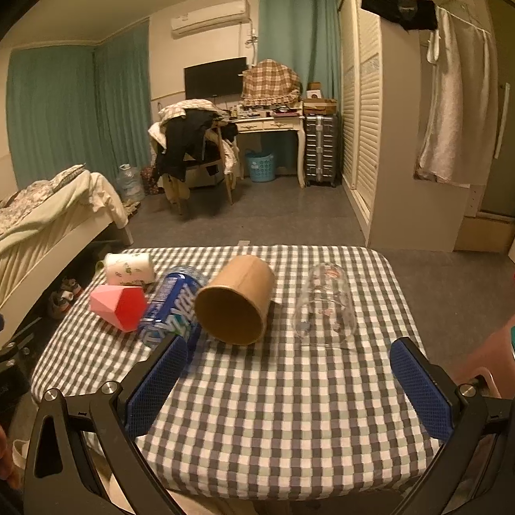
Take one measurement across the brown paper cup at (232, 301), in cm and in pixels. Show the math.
Real span ≈ 11.4 cm
Opposite edges: (225, 342), (241, 255)
Span in the image = √((241 − 225)² + (342 − 255)²) = 88 px
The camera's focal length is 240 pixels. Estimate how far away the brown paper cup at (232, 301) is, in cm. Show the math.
Depth = focal length × real span / span in the image = 240 × 11.4 / 88 = 31.1 cm
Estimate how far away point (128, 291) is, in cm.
28.4
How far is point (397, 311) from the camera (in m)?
0.329
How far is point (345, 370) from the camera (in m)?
0.259
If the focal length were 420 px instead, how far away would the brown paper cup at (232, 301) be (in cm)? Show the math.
Depth = focal length × real span / span in the image = 420 × 11.4 / 88 = 54.4 cm
